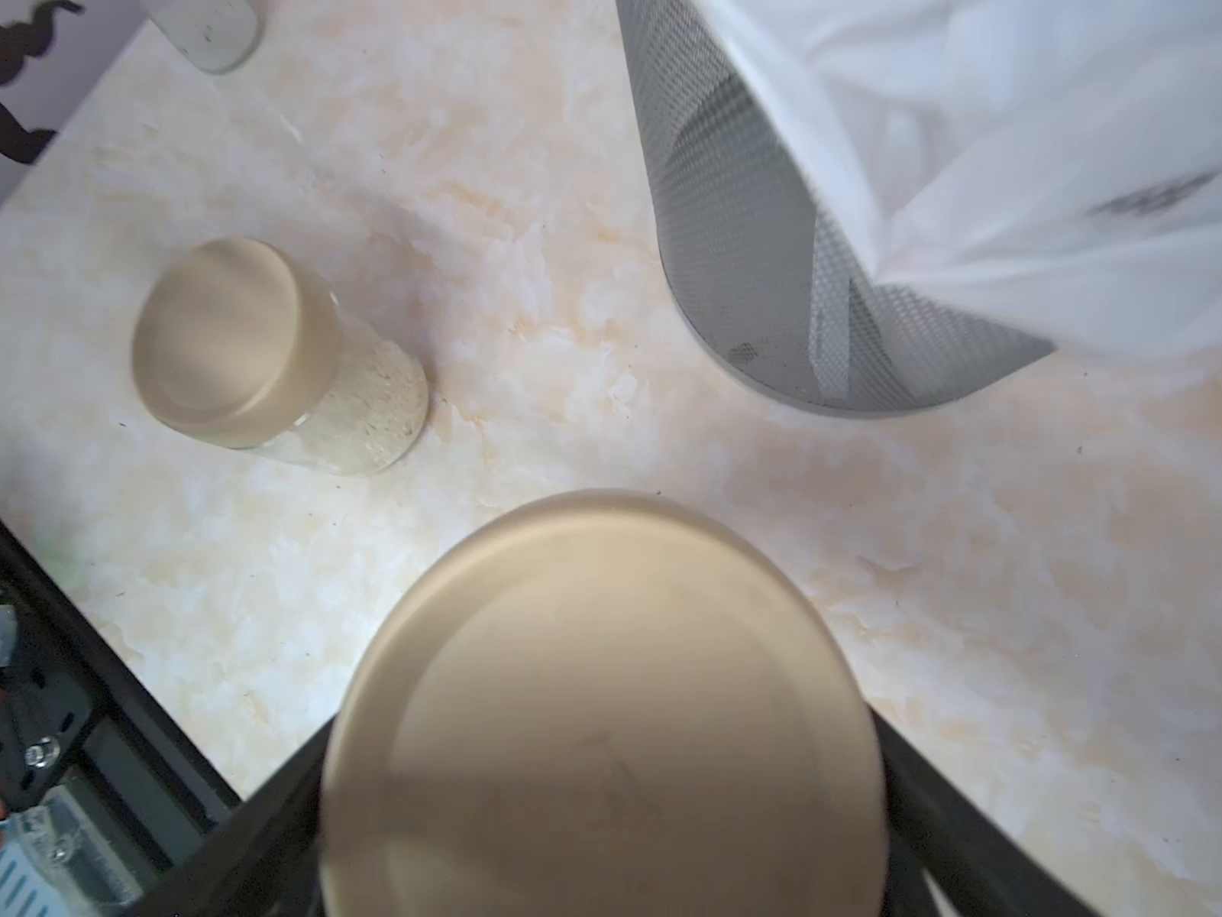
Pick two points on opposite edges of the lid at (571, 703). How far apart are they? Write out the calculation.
True size ≈ 7.5 cm
Endpoints: (342, 703), (864, 703)
Size in the image = 864 - 342 = 522 px
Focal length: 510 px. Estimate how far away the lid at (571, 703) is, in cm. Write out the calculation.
Depth = focal length * true size / size in the image = 510 * 7.5 / 522 = 7.3 cm
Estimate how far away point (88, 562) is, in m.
0.330
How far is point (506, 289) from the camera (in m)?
0.323
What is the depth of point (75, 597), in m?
0.327
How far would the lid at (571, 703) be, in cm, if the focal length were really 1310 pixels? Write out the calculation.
Depth = focal length * true size / size in the image = 1310 * 7.5 / 522 = 18.8 cm
